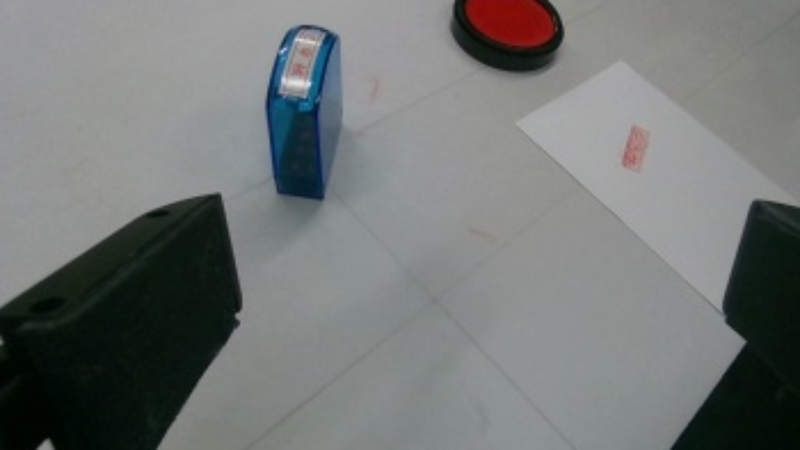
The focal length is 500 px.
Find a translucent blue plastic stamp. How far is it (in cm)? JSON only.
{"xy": [305, 103], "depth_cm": 18.0}
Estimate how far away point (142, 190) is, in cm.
20.4
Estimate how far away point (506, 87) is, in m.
0.280
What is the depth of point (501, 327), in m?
0.204
